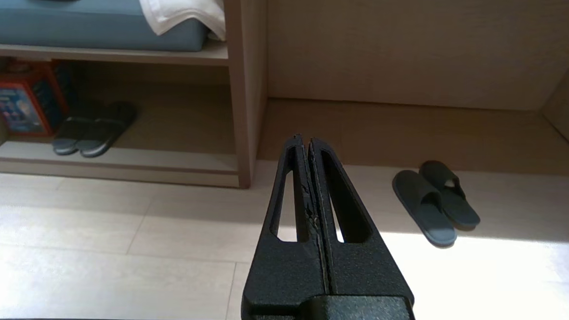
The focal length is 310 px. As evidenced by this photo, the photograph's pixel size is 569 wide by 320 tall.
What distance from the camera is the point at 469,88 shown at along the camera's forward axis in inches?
49.66

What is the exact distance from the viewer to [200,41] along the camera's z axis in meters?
0.707

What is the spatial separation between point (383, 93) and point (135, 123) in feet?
3.211

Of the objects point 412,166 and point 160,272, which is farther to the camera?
point 412,166

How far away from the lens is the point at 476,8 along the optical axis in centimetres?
106.4

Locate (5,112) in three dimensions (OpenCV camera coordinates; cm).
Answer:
(-87.6, -14.8, 95.3)

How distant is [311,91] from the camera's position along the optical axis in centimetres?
132.0

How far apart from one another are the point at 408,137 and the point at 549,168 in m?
0.475

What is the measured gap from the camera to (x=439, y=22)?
43.34 inches

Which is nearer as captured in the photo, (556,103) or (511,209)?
(511,209)

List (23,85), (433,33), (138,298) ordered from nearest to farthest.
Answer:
(138,298) < (23,85) < (433,33)

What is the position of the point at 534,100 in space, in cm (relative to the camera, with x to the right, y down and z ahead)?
(103.1, -24.5, 127.3)

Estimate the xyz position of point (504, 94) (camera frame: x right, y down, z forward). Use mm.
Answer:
(900, -268, 1266)

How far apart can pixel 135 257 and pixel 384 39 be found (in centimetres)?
109.6

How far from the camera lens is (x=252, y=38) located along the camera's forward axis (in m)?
0.800

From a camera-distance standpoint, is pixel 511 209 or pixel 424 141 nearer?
pixel 511 209

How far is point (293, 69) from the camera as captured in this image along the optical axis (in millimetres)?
1259

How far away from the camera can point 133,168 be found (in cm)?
94.4

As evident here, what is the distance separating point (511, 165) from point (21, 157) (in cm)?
161.3

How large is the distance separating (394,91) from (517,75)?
466 millimetres

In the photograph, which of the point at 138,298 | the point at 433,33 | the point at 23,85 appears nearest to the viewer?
the point at 138,298

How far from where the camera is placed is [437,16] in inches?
42.88

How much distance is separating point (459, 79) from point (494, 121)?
0.746ft
